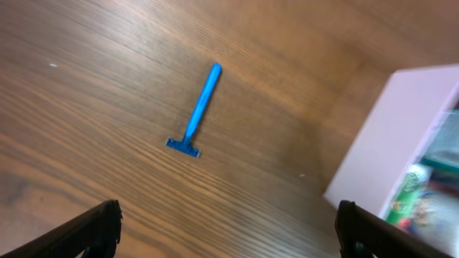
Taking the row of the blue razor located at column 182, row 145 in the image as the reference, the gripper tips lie below it.
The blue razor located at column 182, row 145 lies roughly 19.5 cm from the fingertips.
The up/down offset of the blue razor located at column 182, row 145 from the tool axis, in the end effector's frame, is 6.9 cm down.
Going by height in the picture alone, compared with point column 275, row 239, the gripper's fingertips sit higher.
